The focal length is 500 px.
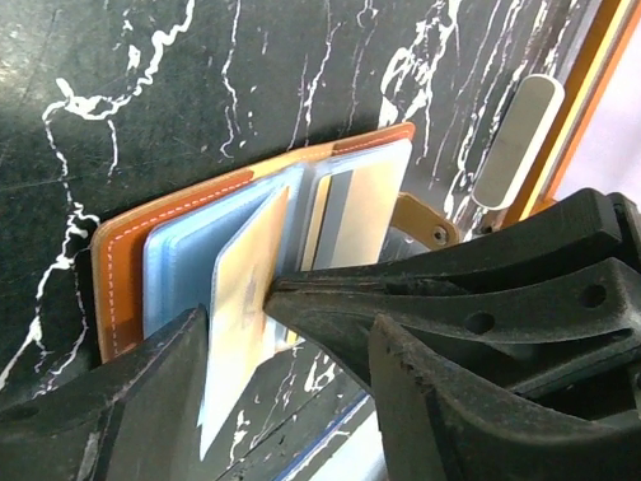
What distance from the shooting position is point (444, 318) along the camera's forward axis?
16.5 cm

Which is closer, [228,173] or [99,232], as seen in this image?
[99,232]

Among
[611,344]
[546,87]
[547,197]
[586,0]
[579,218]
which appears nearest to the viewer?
[611,344]

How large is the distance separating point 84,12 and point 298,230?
11.0 centimetres

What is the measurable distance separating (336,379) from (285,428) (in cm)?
5.5

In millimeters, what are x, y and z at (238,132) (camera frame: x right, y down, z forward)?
(-25, -32, 150)

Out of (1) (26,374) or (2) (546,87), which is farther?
(2) (546,87)

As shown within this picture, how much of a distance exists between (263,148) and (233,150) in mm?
15

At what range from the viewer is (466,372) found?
0.097m

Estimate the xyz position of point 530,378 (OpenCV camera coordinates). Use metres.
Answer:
(0.066, 0.044, 0.159)

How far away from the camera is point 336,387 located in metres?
0.359

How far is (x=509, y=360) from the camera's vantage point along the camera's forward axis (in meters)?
0.167

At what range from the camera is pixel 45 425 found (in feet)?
0.194

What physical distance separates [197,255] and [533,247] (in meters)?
0.110

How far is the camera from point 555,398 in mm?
168

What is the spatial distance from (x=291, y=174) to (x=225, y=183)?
0.104 feet

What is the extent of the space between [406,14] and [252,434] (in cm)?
21.8

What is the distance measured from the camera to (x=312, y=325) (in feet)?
0.623

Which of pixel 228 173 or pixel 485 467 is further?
pixel 228 173

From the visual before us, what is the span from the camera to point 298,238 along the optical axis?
7.59 inches

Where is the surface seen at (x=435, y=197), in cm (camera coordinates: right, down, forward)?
(7.7, -2.9, 34.3)

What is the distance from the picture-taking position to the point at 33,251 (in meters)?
0.109

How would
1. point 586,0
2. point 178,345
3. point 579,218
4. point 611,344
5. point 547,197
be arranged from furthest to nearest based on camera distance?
point 547,197
point 586,0
point 579,218
point 611,344
point 178,345
